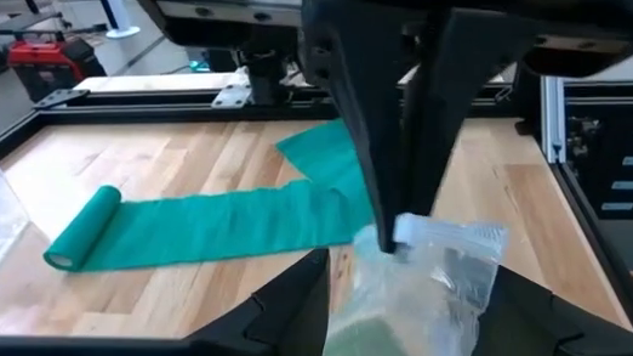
The small roll at (66,254) has a depth from the camera of 36.2 centimetres.
From one end to the other, the small roll at (66,254) is roughly 10.2 centimetres.
For the small roll at (66,254), the width is 3.1 centimetres.
